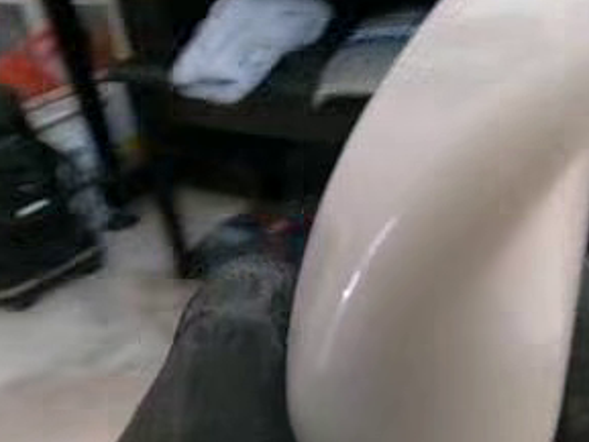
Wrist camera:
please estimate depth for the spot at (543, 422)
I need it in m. The camera is 0.060 meters from the spot at (543, 422).
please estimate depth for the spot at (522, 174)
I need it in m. The camera is 0.069 meters from the spot at (522, 174).
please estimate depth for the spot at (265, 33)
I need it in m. The camera is 1.220 meters from the spot at (265, 33).
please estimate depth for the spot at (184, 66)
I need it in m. The camera is 1.220 meters from the spot at (184, 66).
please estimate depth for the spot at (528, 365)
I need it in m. The camera is 0.058 meters from the spot at (528, 365).
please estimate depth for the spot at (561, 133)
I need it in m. The camera is 0.071 meters from the spot at (561, 133).
